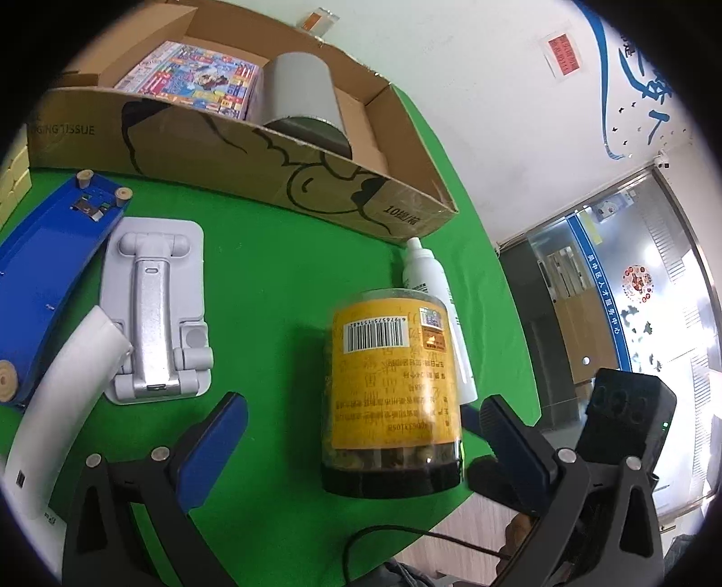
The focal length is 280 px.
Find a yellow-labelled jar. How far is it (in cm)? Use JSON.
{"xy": [391, 389], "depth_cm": 13.4}
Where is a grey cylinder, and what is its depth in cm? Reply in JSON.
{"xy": [305, 97], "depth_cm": 15.5}
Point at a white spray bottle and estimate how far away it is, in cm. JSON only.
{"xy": [430, 275], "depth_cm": 28.5}
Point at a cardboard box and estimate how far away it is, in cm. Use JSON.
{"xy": [253, 149], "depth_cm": 15.1}
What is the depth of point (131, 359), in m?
0.099
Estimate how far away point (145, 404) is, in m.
0.111
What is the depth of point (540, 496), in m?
0.054
